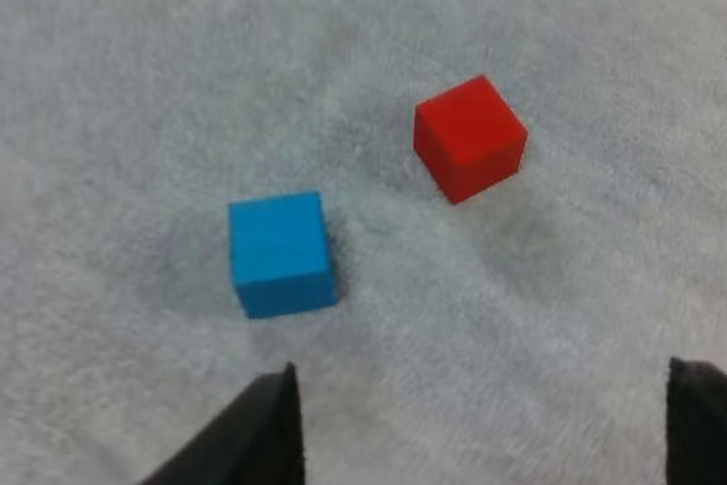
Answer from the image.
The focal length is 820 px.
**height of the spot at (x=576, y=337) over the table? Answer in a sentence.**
The spot at (x=576, y=337) is 0.0cm above the table.

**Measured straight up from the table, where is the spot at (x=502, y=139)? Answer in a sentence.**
Relative to the table, the height of the spot at (x=502, y=139) is 3.7cm.

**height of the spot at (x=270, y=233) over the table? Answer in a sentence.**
The spot at (x=270, y=233) is 4.1cm above the table.

